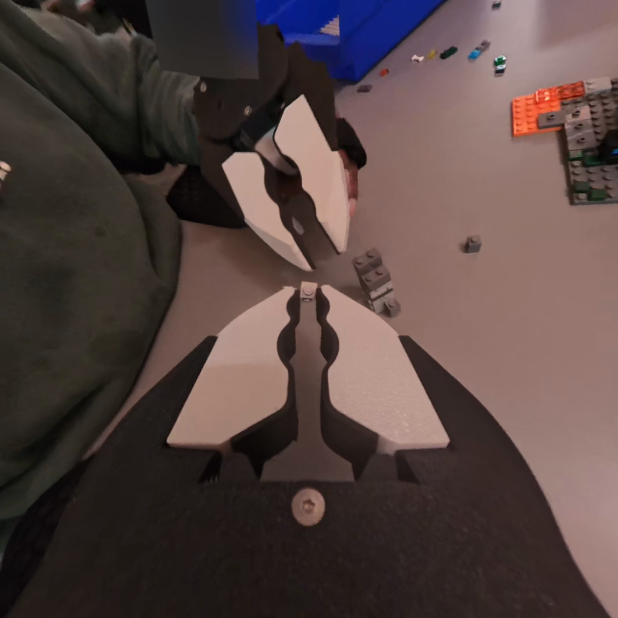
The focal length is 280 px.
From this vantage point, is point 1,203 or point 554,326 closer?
point 554,326

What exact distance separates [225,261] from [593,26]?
0.42m

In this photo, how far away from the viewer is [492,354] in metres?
0.18

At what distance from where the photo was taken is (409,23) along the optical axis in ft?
1.16

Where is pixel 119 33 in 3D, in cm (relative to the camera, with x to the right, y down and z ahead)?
(-22.5, -32.6, 33.3)

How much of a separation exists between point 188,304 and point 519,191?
30.7cm

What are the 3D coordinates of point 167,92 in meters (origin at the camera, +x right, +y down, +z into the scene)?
(-0.163, -0.249, 0.324)

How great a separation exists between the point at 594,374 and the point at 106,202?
1.314ft

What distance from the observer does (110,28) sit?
10.863 feet

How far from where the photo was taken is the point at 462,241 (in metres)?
0.22

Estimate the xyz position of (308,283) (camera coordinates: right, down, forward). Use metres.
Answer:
(-0.001, -0.013, 0.142)

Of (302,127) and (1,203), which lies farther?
(1,203)

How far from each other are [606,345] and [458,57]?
34.0 cm

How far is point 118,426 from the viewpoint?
67mm

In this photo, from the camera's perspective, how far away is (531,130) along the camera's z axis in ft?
0.77

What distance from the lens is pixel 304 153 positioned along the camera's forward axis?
0.17 metres

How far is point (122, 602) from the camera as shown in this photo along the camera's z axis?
0.04 m

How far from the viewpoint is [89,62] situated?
30.6 cm

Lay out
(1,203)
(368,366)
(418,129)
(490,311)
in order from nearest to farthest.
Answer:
1. (368,366)
2. (490,311)
3. (1,203)
4. (418,129)

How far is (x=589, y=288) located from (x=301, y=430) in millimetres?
204

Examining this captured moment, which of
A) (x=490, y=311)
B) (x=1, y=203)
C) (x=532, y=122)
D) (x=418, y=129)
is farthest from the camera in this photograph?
(x=418, y=129)

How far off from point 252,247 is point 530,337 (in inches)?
9.58

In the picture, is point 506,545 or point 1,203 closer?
point 506,545
